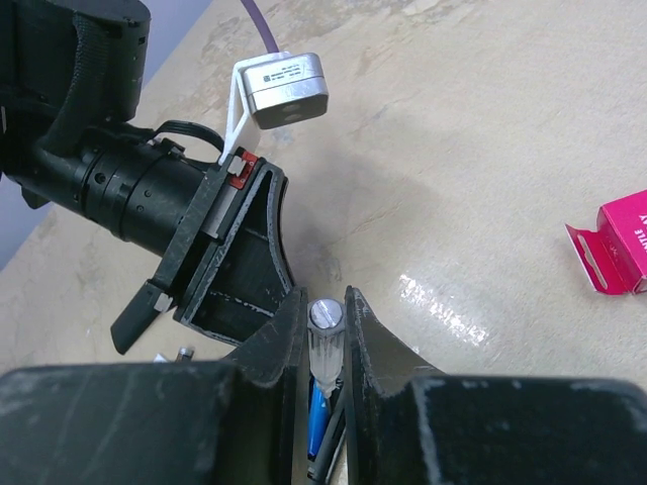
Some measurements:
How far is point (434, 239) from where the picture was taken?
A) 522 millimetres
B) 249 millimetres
B
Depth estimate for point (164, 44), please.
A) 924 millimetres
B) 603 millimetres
B
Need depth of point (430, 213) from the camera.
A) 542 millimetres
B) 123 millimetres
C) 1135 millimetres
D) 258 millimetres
D
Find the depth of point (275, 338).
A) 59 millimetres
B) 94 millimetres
B
